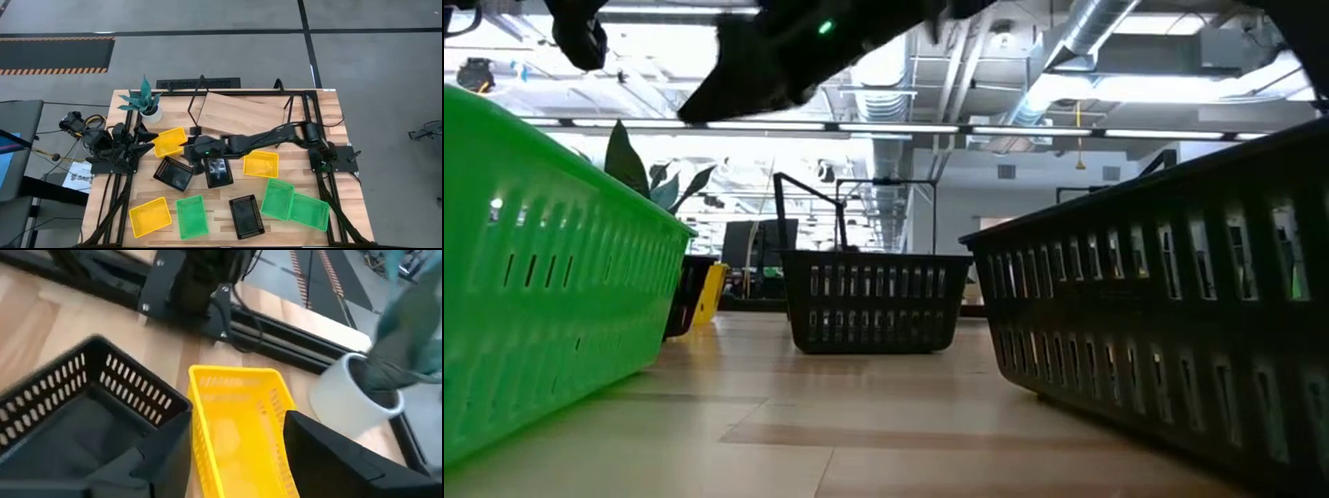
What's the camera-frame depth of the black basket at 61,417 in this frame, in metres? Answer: 0.245 metres.
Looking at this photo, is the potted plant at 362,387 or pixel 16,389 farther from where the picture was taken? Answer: The potted plant at 362,387.
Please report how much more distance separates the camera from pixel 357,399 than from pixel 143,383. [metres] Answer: 0.100 metres.
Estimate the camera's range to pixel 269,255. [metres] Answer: 2.432 metres.
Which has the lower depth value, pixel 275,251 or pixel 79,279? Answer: Pixel 79,279.
